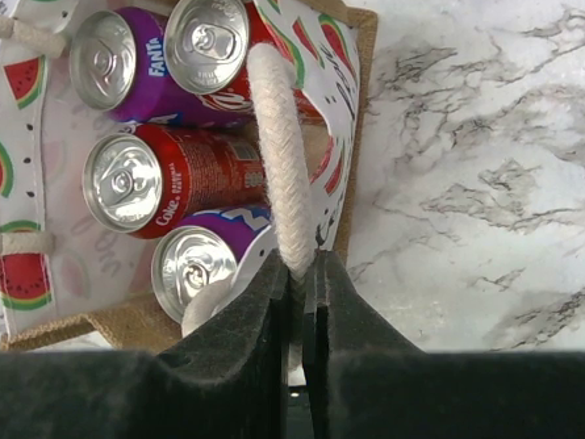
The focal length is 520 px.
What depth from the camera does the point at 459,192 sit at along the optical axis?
12.67 inches

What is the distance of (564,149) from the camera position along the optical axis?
0.294 meters

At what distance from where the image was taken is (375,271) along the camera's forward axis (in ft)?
1.147

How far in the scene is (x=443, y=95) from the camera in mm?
321

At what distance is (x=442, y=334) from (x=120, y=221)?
0.688 ft

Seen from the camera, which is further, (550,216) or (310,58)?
(550,216)

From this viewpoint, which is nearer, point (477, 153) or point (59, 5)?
point (59, 5)

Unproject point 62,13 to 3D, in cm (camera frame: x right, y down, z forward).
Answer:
(-12.2, -11.0, 27.8)

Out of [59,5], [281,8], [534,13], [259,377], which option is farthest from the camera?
[534,13]

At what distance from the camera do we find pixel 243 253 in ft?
0.856

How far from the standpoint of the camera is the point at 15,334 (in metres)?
0.273

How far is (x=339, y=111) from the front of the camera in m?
0.234

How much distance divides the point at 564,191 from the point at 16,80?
314 millimetres

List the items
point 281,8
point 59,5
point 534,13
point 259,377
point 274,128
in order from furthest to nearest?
point 534,13
point 59,5
point 281,8
point 274,128
point 259,377

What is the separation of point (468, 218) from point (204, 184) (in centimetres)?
16.4

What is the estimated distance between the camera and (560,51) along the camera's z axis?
29.0cm

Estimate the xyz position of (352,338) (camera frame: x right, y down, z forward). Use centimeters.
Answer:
(1.0, 1.9, 8.4)

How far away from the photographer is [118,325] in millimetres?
256

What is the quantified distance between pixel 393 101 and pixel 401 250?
0.322 feet

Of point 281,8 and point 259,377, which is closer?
point 259,377

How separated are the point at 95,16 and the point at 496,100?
0.777ft

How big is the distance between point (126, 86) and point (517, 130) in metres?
0.226

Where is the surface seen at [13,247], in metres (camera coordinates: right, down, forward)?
(-0.144, 0.014, 0.278)
